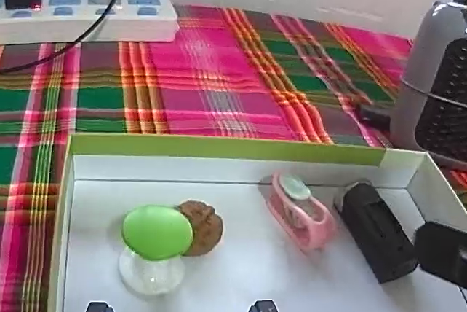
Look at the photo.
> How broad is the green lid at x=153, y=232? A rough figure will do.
32mm
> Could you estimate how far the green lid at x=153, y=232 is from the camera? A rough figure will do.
203mm
